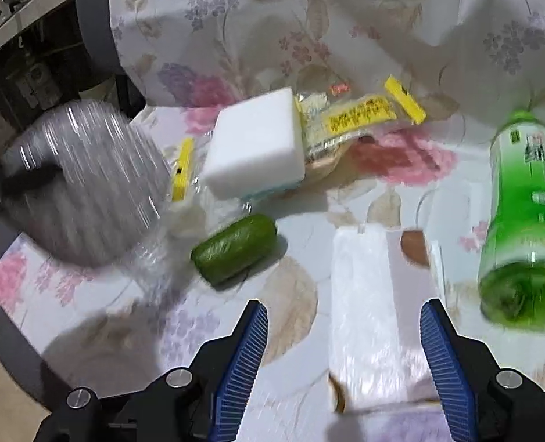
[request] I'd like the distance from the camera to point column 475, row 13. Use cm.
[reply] About 22.7 centimetres from the camera.
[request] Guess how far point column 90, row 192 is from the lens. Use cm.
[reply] About 18.2 centimetres.
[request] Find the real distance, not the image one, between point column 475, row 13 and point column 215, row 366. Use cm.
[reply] Somewhere around 31.2 centimetres.
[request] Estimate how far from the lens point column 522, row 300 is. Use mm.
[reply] About 165 millimetres from the camera.
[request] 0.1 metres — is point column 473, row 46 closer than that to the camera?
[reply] No
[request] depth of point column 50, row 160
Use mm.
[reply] About 165 millimetres.
